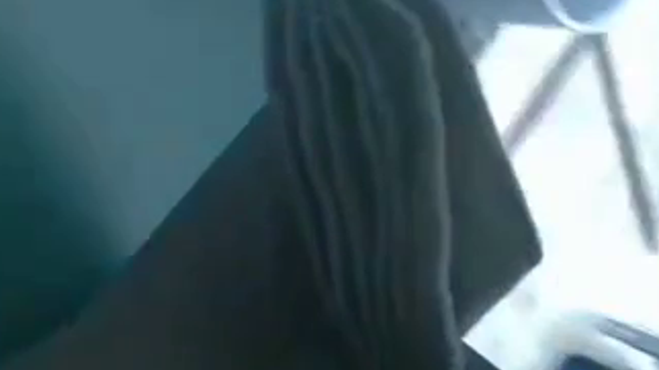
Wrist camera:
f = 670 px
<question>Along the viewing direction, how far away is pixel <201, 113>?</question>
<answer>Somewhere near 0.258 m.</answer>
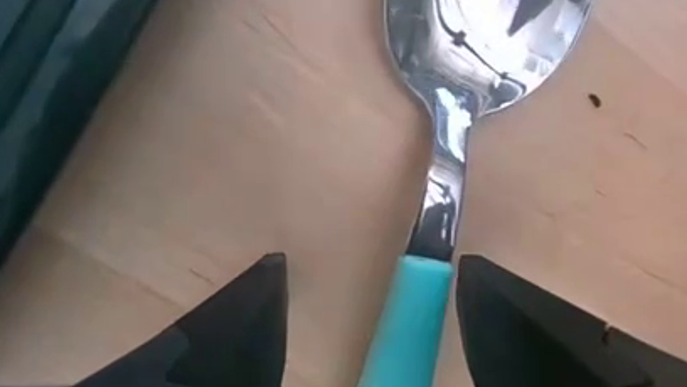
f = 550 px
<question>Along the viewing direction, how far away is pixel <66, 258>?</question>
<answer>Somewhere near 0.094 m.</answer>
